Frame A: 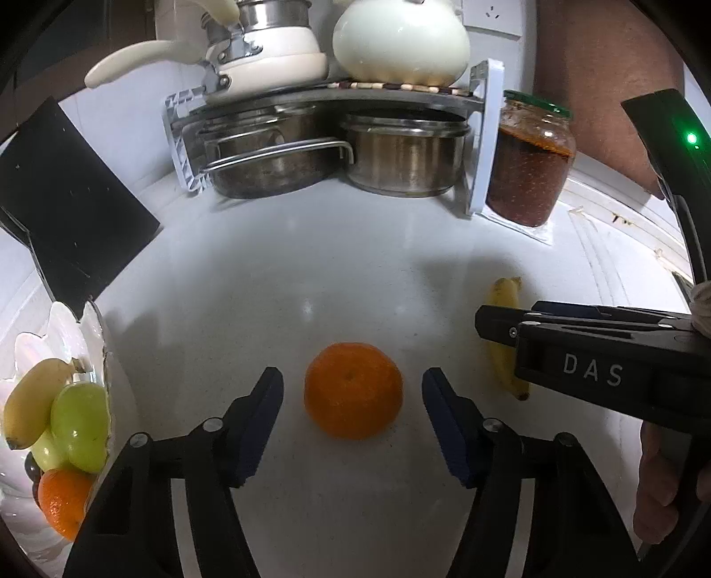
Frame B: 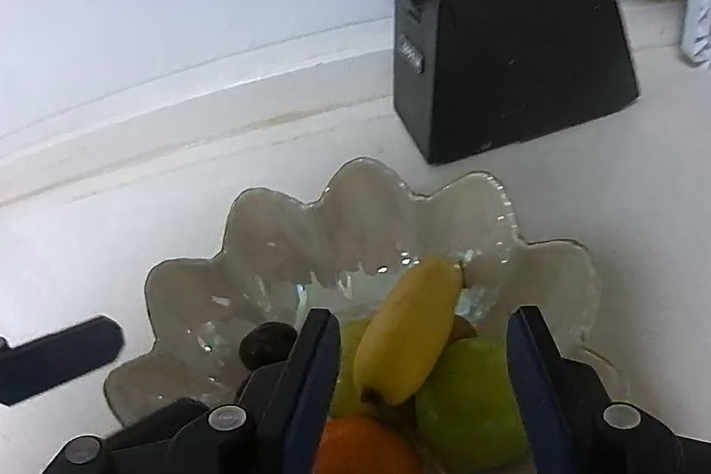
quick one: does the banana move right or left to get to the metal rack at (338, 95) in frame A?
Left.
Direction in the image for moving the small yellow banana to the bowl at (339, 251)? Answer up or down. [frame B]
Up.
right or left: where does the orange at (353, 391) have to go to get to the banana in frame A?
Right.
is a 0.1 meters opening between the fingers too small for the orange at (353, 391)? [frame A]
No.
